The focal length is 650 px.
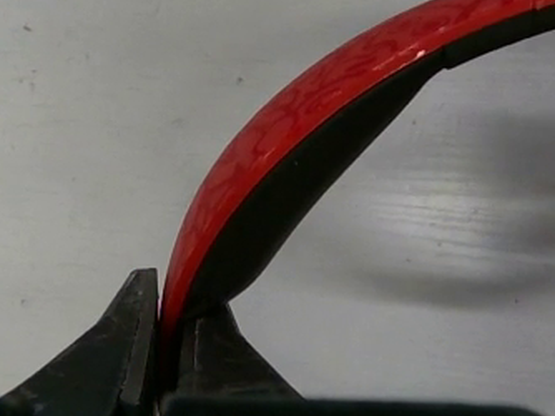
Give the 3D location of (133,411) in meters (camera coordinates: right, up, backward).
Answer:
(-0.018, -0.025, -0.080)

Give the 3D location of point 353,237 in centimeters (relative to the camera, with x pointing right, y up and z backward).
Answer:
(3.0, -1.2, -27.4)

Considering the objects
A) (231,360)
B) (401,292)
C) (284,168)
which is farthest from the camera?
(401,292)

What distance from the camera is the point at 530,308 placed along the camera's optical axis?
27.1 centimetres

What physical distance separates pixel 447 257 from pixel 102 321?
188mm

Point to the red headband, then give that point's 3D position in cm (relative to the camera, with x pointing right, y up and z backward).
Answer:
(383, 62), at (1.7, 2.4, -11.2)

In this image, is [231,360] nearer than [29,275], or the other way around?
[231,360]

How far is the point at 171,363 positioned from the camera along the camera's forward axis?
116 millimetres

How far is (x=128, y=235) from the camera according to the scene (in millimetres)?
291

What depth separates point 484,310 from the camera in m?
0.275

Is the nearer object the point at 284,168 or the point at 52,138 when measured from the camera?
the point at 284,168

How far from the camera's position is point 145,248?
0.292 meters

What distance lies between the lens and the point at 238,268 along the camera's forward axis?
4.75 inches

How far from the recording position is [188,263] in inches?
4.58

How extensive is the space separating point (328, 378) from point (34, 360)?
150 mm

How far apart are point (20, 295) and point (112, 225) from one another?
0.066 metres

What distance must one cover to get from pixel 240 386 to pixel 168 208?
20.7 cm

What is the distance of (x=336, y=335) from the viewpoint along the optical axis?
0.289 m
